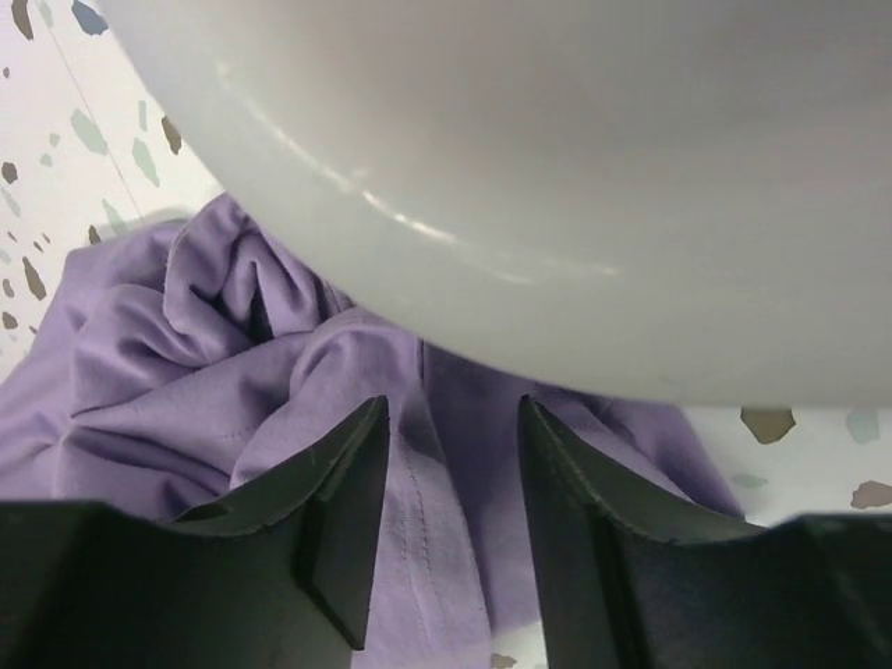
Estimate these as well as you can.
Q: Looking at this frame, should the TCP go left to align with the cloth at [193, 358]?
A: Yes.
Q: Depth reading at the cloth at [193, 358]?
A: 18.5 cm.
